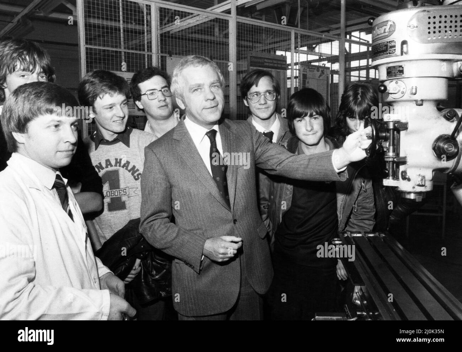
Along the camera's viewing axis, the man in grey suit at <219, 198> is 5.9 ft out.
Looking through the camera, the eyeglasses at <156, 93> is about 7.8 ft away.
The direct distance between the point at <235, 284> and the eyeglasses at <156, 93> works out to 3.4 ft.
